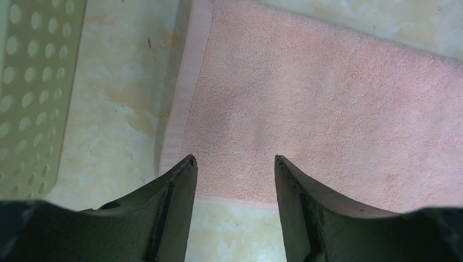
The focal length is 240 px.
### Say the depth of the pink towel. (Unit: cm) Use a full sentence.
The pink towel lies at roughly 22.7 cm from the camera.

